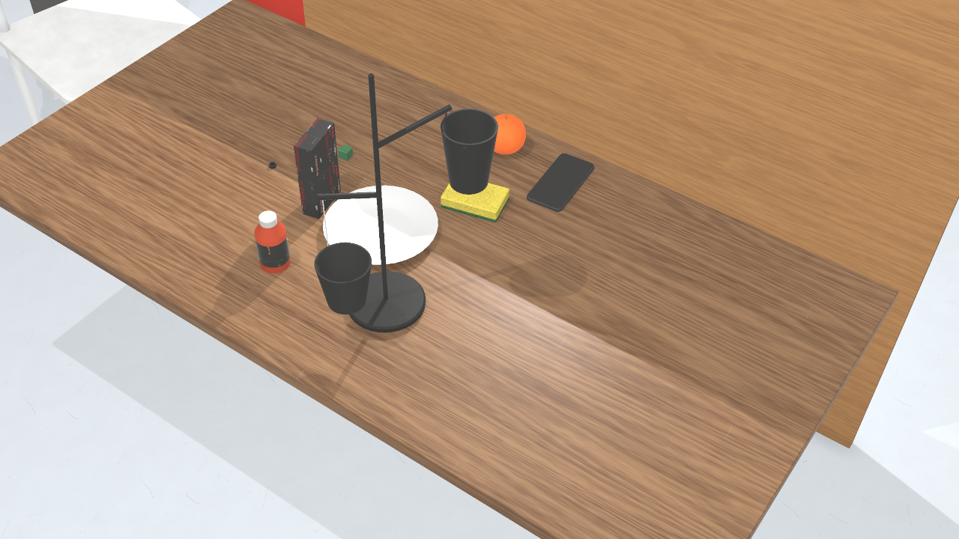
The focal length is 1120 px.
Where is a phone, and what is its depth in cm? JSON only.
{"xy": [560, 182], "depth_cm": 214.4}
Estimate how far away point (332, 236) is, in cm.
202.2
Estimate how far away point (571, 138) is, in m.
2.541
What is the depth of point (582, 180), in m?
2.148
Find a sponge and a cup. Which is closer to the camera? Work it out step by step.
Sponge: at (478, 203), depth ≈ 207.1 cm
Cup: at (342, 269), depth ≈ 181.7 cm
Comparison: 181.7 < 207.1
Closer to the camera: cup
